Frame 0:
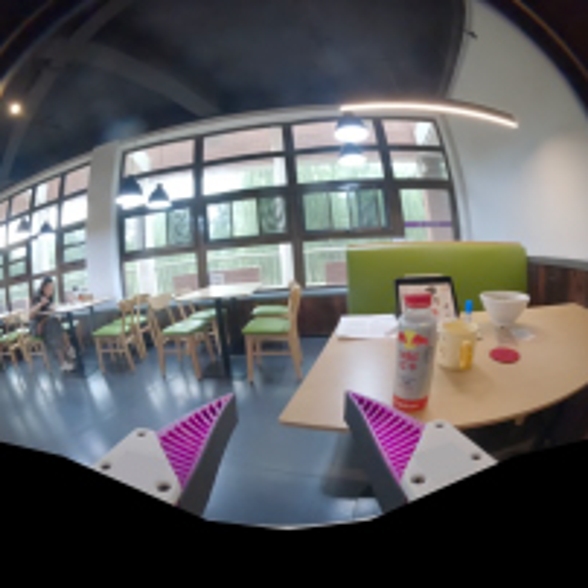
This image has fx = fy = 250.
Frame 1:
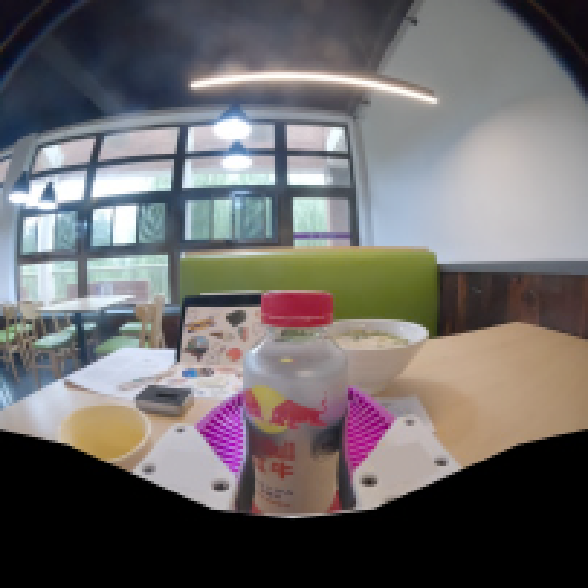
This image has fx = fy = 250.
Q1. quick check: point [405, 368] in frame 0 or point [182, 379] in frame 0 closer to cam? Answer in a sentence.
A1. That's point [405, 368] in frame 0.

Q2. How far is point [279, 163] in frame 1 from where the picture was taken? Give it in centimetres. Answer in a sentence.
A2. The camera is 301 centimeters from point [279, 163] in frame 1.

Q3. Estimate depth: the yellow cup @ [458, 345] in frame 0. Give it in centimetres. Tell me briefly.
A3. 42 centimeters.

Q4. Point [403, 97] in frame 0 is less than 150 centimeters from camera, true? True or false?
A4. False.

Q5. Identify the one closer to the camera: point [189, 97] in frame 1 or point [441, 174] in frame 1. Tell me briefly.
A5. Should be point [441, 174] in frame 1.

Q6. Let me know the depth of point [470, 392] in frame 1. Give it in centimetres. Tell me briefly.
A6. Maybe 32 centimeters.

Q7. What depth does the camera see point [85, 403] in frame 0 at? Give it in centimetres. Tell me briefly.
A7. 130 centimeters, roughly.

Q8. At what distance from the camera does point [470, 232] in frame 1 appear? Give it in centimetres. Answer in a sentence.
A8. It's about 142 centimeters away.

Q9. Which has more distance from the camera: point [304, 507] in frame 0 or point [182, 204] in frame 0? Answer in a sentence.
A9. Point [182, 204] in frame 0, it's more distant.

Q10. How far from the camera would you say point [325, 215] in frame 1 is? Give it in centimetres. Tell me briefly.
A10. Roughly 327 centimeters.

